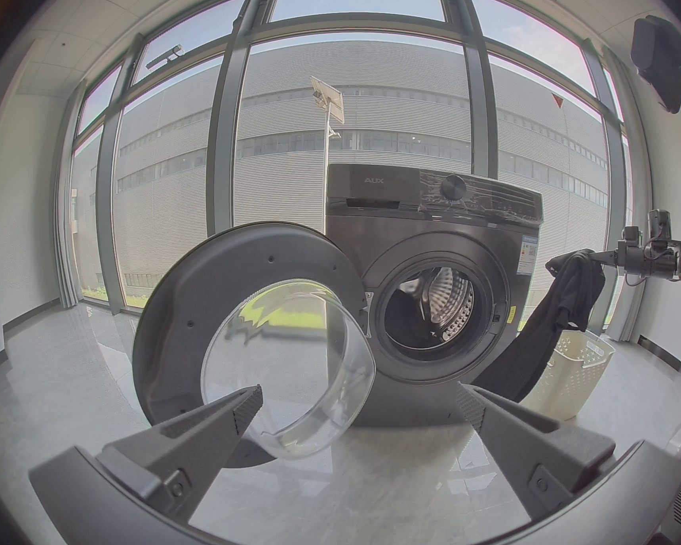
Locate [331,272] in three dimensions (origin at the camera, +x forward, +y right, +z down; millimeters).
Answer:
(361, -16, 0)

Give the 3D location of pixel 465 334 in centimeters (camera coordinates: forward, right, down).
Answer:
(54.6, 38.0, 18.7)

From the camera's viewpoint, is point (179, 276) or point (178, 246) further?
point (178, 246)

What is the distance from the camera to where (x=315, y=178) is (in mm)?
1082

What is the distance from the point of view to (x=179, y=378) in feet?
0.618

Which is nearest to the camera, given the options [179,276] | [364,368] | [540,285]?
[179,276]

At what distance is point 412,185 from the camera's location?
429mm

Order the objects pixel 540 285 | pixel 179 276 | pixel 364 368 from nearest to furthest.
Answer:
pixel 179 276
pixel 364 368
pixel 540 285

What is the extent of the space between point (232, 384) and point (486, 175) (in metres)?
1.252

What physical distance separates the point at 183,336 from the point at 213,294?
5.9cm

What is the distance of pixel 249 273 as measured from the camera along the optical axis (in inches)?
9.77

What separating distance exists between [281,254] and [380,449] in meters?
0.693

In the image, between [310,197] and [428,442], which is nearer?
[428,442]

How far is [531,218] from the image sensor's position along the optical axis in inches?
15.72

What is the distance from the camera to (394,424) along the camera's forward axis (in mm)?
600

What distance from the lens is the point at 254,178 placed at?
3.681 feet

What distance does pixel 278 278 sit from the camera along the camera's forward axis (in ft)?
0.928

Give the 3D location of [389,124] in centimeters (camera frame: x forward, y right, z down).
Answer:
(97.1, 25.2, -81.9)

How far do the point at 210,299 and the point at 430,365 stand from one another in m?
0.582

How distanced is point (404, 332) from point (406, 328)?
0.062 feet

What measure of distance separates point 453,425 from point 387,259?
0.690 metres

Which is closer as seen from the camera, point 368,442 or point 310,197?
point 368,442

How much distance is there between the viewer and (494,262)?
0.450 metres
